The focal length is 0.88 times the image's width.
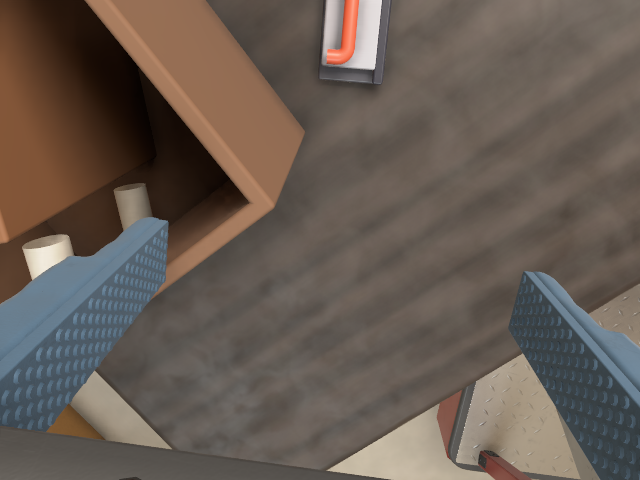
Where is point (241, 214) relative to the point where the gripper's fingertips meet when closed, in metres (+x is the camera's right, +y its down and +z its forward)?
(-0.040, -0.023, 0.021)

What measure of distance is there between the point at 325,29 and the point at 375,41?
3.7 centimetres

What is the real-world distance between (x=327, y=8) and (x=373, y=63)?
0.163 feet

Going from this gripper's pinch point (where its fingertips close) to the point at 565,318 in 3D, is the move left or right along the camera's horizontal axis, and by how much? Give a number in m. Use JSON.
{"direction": "right", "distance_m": 0.065}

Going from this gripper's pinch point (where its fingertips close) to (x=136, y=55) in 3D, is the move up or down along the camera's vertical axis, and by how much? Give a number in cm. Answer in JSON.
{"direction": "up", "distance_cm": 8.2}

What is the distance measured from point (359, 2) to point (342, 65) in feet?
0.143

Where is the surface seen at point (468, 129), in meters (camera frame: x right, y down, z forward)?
(0.114, -0.085, 0.431)

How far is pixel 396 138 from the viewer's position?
0.435 meters

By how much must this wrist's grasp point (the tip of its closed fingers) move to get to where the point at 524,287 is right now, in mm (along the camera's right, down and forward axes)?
(64, 4, -9)

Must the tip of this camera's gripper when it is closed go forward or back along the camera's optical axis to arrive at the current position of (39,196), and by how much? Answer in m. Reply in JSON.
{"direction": "forward", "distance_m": 0.061}

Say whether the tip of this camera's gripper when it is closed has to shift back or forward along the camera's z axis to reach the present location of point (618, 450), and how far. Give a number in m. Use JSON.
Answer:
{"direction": "back", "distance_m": 0.079}

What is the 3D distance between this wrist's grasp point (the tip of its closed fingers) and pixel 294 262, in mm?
265

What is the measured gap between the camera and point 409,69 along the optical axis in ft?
1.374

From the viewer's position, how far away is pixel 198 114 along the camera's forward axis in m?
0.217

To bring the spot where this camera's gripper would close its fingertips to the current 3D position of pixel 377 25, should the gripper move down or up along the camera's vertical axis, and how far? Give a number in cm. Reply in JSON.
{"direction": "up", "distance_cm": 16.4}

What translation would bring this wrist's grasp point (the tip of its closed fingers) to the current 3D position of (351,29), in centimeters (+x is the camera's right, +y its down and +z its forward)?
(1.4, -15.7, 17.9)

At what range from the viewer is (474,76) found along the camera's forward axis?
419 millimetres

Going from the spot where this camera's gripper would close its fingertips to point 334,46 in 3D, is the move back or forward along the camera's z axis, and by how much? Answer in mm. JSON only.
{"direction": "forward", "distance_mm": 195}

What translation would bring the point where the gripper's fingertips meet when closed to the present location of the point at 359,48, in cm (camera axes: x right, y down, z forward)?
(2.0, -15.0, 19.5)

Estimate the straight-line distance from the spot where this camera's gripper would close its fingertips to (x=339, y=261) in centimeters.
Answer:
26.2
